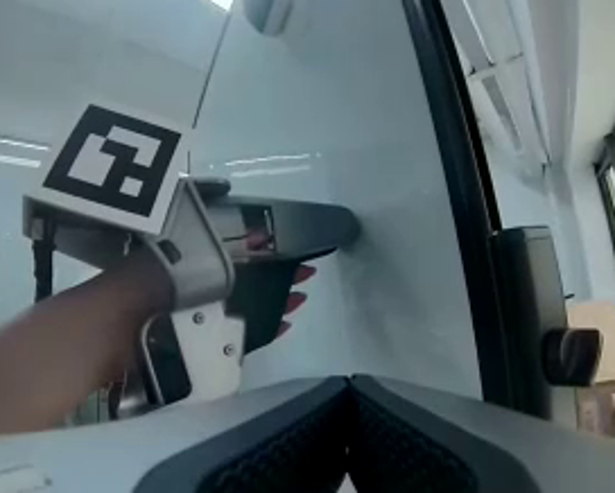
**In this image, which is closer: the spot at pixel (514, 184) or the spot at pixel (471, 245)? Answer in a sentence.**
Of the spot at pixel (514, 184) and the spot at pixel (471, 245), the lower depth value goes to the spot at pixel (471, 245).

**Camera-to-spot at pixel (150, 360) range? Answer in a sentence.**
The spot at pixel (150, 360) lies at roughly 15 centimeters from the camera.

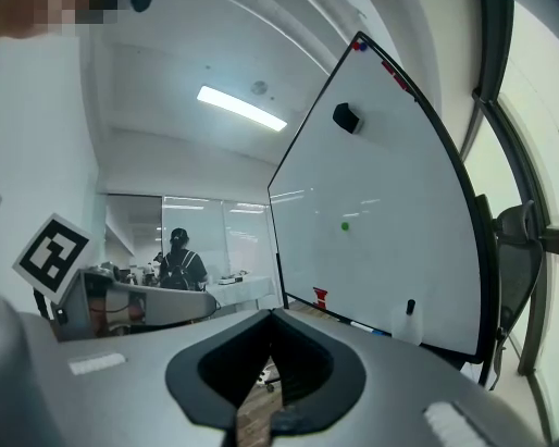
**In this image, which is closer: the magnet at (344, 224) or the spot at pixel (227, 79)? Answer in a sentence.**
Of the magnet at (344, 224) and the spot at pixel (227, 79), the lower depth value goes to the magnet at (344, 224).

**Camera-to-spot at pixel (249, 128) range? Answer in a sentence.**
The spot at pixel (249, 128) lies at roughly 266 centimeters from the camera.

